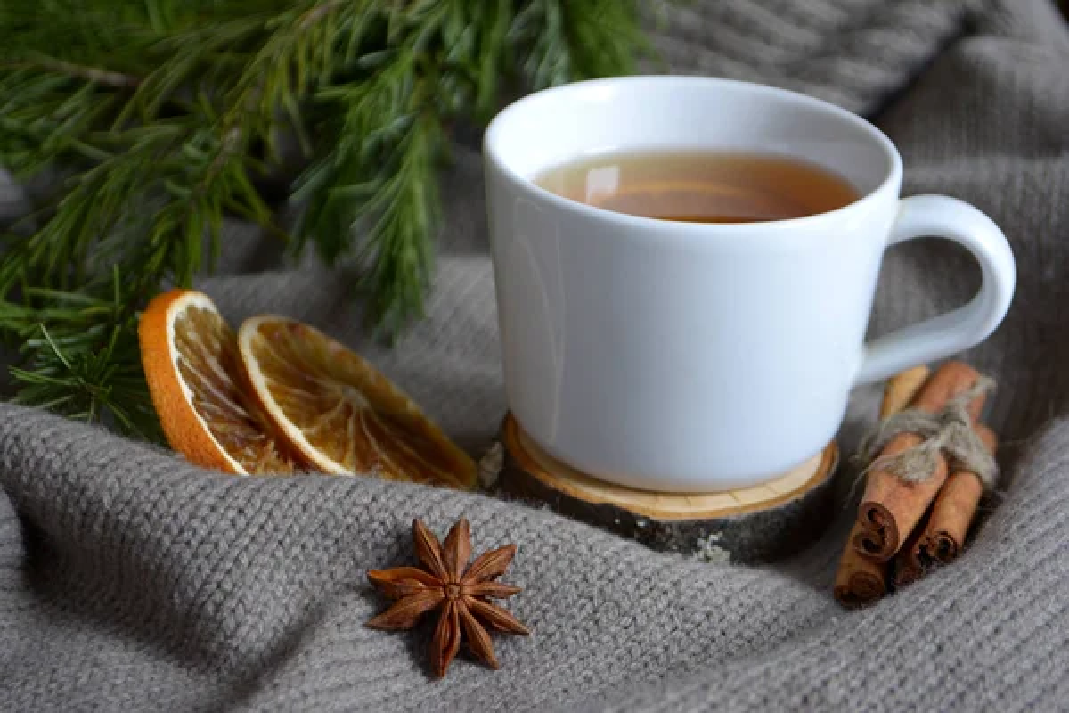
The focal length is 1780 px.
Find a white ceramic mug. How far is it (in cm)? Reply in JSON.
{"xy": [708, 291], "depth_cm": 33.9}
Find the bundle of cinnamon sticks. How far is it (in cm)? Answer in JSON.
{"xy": [916, 498], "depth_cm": 36.5}
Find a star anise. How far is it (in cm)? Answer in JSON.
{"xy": [449, 594], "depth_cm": 33.2}
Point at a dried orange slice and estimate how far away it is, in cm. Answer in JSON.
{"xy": [344, 407], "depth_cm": 39.9}
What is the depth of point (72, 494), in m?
0.349
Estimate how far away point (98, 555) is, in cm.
35.1
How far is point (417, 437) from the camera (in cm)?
40.8
